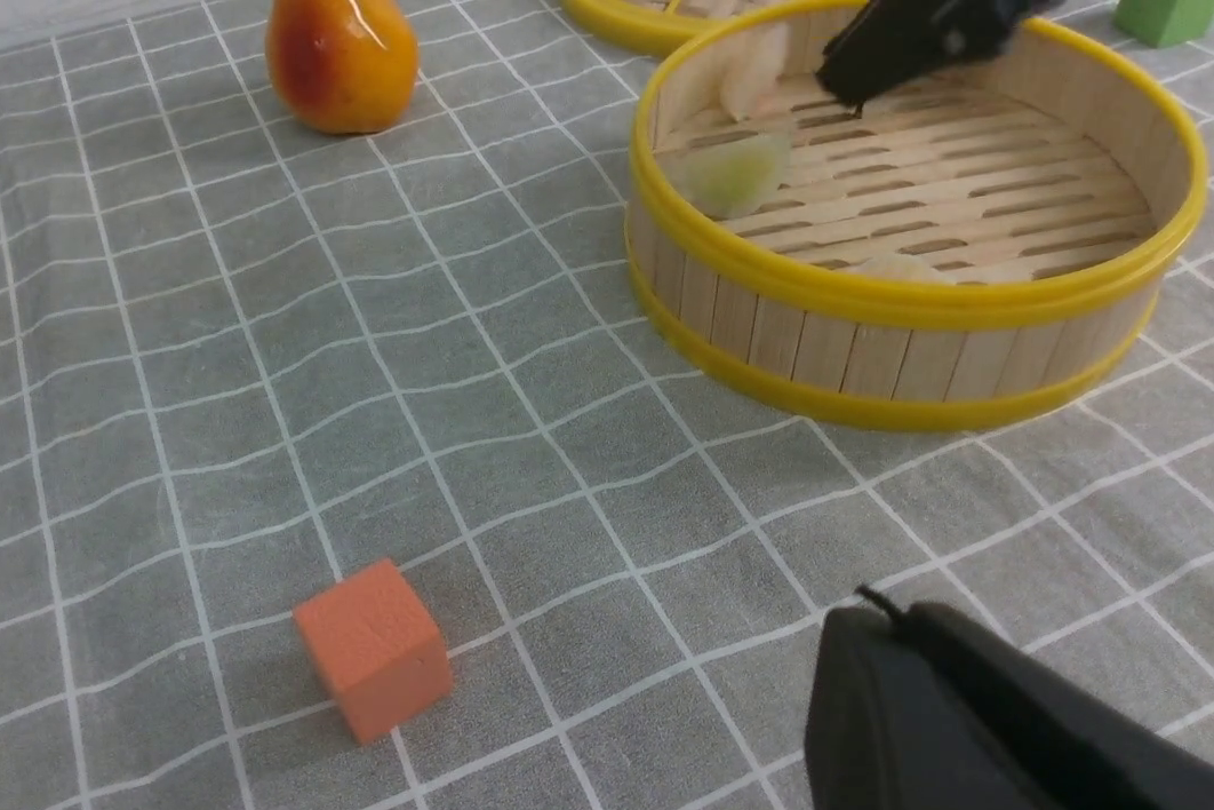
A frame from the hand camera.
In reality, the orange cube located at column 368, row 627 is 4 centimetres wide.
The camera is separated from the orange cube located at column 368, row 627 by 32 centimetres.
